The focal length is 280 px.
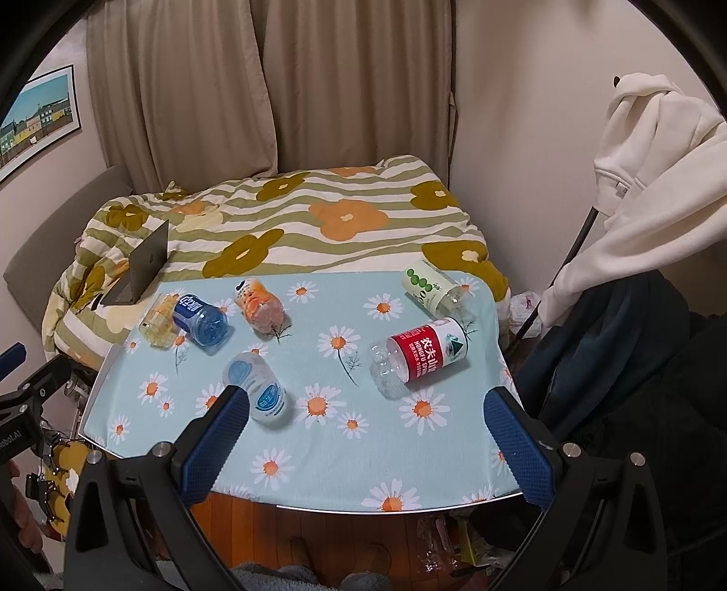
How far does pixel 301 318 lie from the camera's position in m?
0.443

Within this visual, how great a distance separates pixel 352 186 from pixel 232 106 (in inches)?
33.22

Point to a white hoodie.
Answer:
[649, 182]

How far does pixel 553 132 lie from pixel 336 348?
0.841 meters

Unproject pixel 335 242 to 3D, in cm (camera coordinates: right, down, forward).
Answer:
(-9.6, -22.2, 90.5)

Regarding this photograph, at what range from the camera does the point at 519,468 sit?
76mm

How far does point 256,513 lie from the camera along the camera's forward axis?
2.563 feet

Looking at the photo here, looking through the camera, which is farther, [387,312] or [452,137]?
[452,137]

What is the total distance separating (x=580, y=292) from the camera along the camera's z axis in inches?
8.67

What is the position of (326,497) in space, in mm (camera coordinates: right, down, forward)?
(-42, 209, 258)

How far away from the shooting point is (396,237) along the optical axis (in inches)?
35.24

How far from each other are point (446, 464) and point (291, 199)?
1.082m

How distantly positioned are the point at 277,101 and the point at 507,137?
1.142 metres

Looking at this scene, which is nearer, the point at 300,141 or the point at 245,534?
the point at 245,534

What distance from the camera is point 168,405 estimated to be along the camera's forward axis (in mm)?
330

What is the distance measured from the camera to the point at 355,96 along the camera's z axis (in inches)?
46.52

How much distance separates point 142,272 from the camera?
2.481 ft

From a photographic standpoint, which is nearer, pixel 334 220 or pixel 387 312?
pixel 387 312
